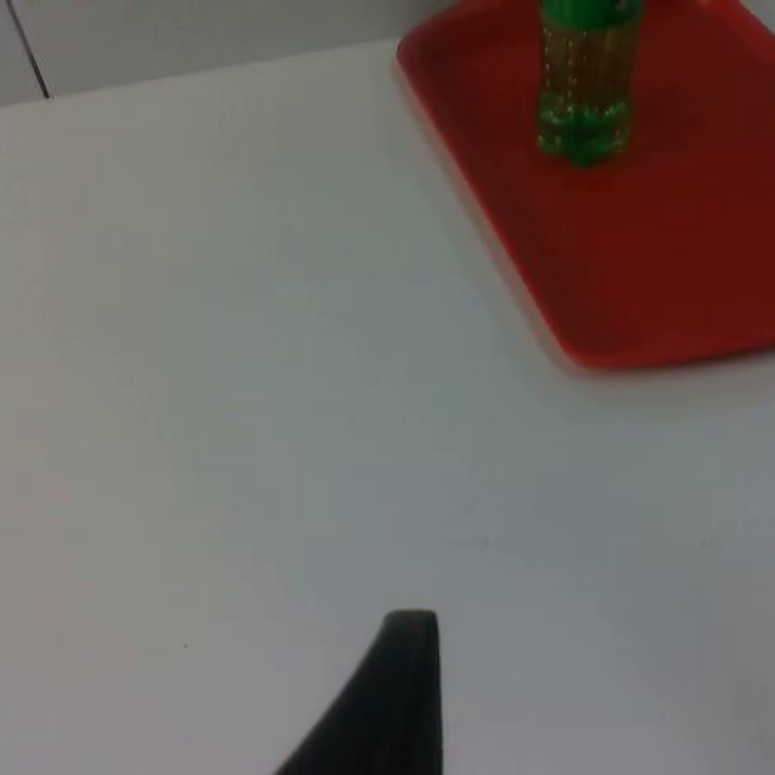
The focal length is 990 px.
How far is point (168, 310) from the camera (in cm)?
55.7
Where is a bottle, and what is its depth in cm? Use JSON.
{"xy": [590, 36], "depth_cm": 56.3}
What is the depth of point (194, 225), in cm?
60.4
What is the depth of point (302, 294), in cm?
56.3
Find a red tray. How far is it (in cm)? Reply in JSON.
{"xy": [758, 218], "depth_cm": 59.2}
